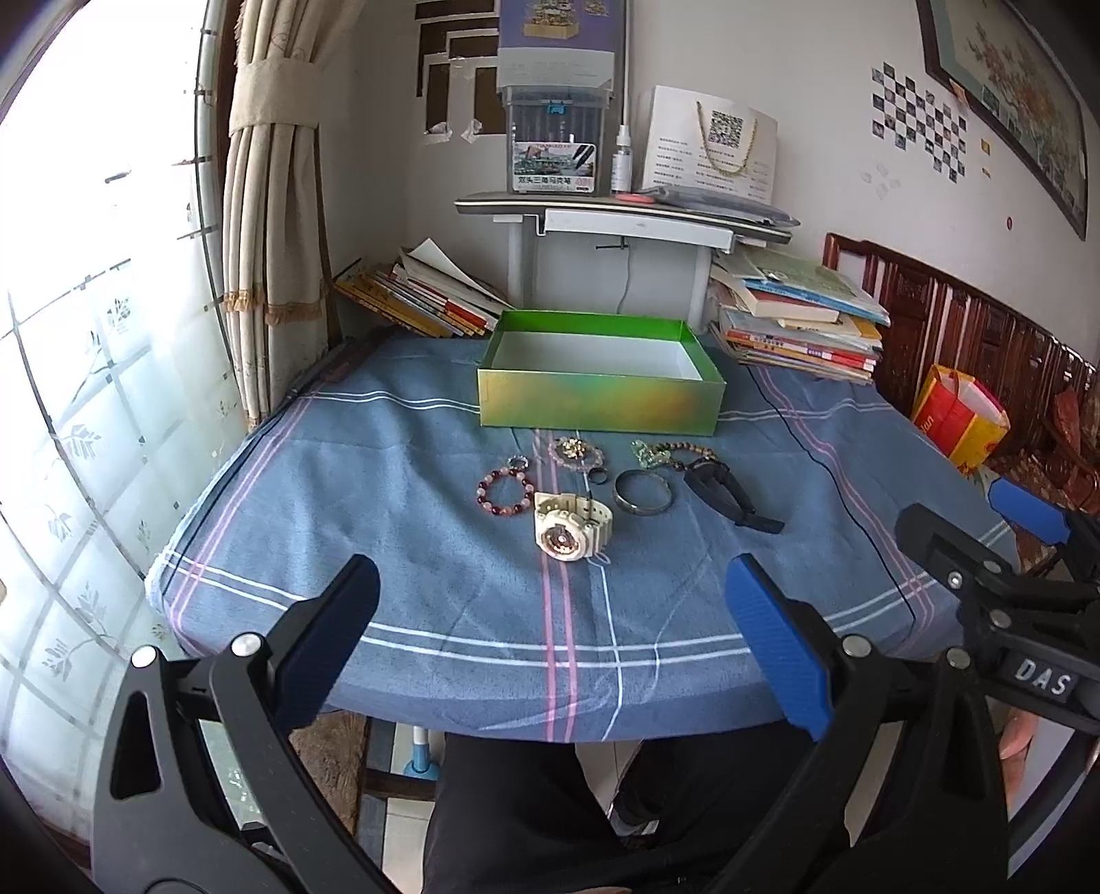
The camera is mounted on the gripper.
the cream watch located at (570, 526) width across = 2.4 inches
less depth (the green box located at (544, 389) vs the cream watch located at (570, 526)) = the cream watch
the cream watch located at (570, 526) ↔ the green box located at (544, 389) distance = 7.2 inches
